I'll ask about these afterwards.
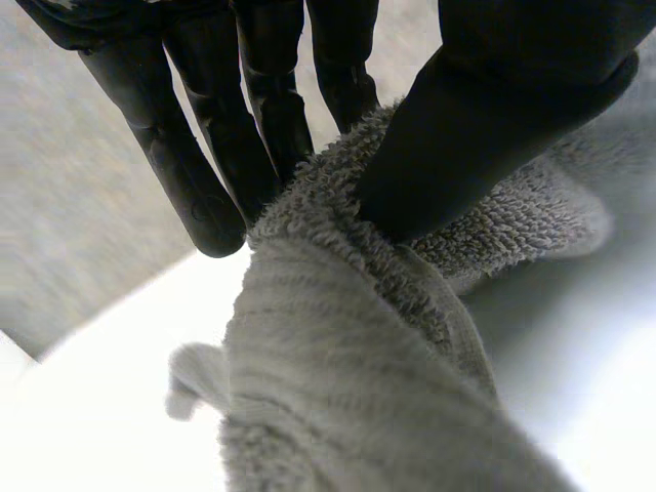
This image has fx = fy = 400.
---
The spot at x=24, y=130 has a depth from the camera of sixty centimetres.
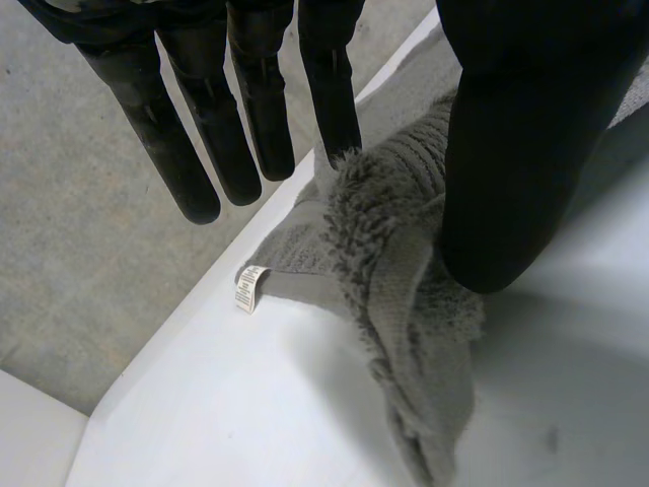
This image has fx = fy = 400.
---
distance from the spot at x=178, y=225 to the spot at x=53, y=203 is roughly seventeen centimetres
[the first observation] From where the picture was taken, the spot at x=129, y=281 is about sixty-nine centimetres away.
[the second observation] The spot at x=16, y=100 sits fifty-three centimetres from the camera.
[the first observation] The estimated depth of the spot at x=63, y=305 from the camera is sixty-seven centimetres.
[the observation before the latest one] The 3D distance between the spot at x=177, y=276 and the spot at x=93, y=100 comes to thirty centimetres.
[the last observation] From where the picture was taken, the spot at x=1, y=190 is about fifty-three centimetres away.
